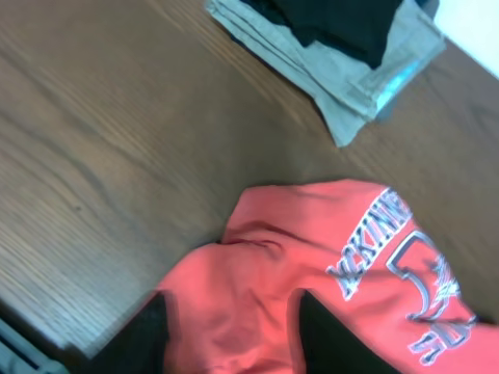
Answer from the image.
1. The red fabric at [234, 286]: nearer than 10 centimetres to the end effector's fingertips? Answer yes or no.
no
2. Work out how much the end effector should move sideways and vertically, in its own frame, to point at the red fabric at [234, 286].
right by 0.1 centimetres; down by 18.3 centimetres
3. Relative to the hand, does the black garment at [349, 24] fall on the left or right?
right
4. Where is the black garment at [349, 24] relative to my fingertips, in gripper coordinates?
right by 14.5 centimetres; up by 7.1 centimetres; forward by 39.8 centimetres
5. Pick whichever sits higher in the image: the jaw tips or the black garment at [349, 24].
the black garment at [349, 24]
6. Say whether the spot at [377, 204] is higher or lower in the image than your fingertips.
higher
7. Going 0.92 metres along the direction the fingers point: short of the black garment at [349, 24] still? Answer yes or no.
no
